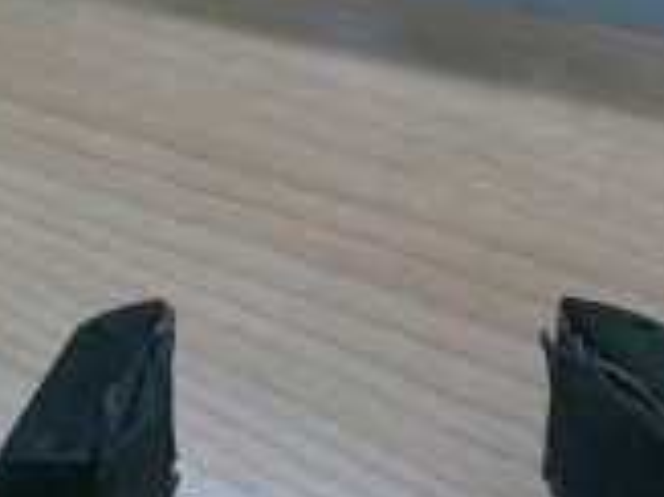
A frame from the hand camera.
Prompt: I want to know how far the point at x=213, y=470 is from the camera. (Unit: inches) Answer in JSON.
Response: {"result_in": 6.6}

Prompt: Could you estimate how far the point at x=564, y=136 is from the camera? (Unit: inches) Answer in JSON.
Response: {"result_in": 8.7}

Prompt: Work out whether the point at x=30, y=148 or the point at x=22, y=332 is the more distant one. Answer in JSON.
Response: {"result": "point at x=30, y=148"}

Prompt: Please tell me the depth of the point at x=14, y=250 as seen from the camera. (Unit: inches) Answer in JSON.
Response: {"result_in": 8.6}

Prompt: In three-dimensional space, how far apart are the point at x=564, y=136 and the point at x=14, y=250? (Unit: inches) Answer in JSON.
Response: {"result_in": 5.4}

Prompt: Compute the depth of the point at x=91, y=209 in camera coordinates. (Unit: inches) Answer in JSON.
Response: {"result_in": 8.9}

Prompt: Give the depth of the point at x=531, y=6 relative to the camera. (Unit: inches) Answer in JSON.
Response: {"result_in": 10.2}

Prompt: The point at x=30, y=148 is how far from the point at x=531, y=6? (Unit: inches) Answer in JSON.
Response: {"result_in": 5.8}

